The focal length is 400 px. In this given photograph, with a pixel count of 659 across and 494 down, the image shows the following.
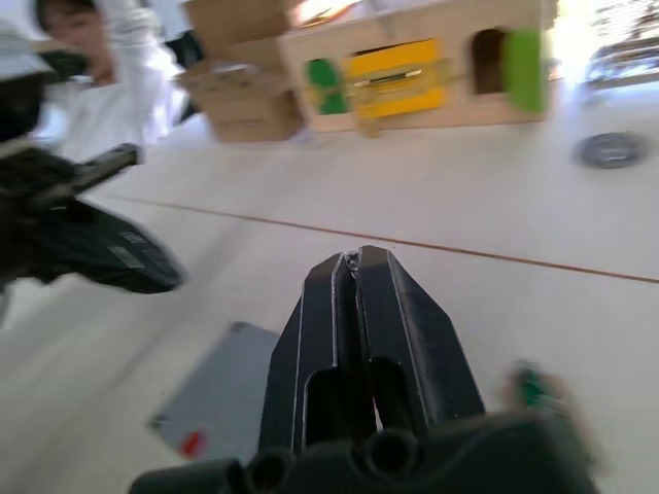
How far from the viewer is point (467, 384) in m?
0.06

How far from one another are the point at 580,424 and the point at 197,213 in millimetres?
404

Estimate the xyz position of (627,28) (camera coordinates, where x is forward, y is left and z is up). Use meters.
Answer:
(0.440, -0.327, 0.237)

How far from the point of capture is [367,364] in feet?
0.21

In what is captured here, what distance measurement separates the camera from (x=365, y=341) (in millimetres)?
66

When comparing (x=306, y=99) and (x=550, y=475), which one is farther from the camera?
(x=306, y=99)

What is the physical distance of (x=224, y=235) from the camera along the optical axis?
41.0cm

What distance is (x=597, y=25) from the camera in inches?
17.75

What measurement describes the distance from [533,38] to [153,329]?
1.537 ft

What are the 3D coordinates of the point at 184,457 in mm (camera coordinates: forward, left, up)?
(237, 86, -127)

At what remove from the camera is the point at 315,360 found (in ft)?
0.21

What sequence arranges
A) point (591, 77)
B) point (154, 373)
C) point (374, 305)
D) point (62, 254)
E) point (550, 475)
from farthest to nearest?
1. point (591, 77)
2. point (154, 373)
3. point (62, 254)
4. point (374, 305)
5. point (550, 475)

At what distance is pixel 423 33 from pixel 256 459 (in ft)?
1.67

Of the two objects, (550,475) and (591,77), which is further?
(591,77)

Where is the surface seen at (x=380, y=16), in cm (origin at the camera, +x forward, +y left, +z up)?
(48.2, -6.0, 27.3)

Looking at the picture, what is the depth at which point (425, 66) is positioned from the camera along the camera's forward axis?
482mm

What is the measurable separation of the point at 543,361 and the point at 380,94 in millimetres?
402

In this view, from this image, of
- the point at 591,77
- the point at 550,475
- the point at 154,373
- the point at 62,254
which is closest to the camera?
the point at 550,475

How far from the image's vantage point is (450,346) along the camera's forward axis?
0.07m

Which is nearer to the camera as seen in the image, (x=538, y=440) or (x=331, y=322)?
(x=538, y=440)

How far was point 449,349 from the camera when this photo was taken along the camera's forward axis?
0.07 metres

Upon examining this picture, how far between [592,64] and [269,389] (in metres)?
0.56

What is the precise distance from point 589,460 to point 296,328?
0.617 ft
